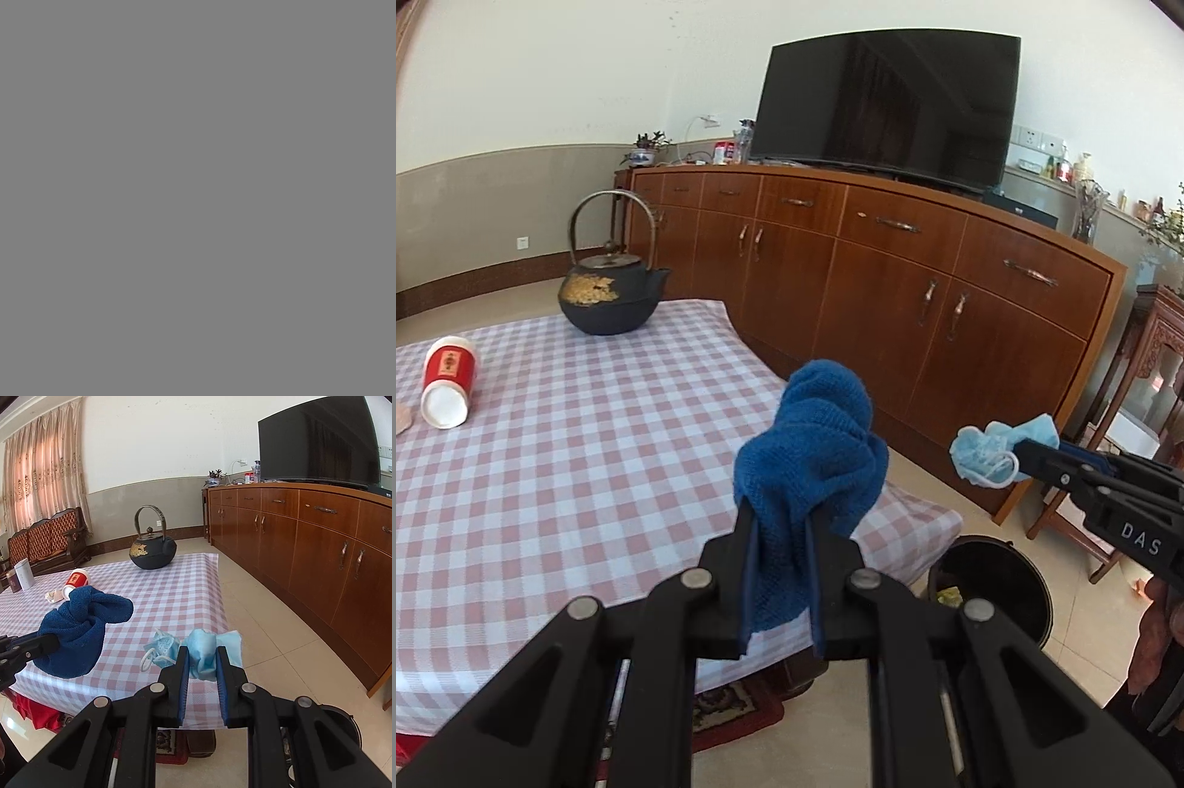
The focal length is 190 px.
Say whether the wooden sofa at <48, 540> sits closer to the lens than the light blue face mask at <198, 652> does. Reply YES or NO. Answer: NO
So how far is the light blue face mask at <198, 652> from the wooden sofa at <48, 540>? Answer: 3008 millimetres
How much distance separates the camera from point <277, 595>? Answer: 1188 millimetres
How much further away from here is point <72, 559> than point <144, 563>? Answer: 1313 millimetres
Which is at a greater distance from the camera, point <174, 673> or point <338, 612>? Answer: point <338, 612>
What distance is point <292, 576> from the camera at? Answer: 990 millimetres
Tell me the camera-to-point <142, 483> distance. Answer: 2246 millimetres
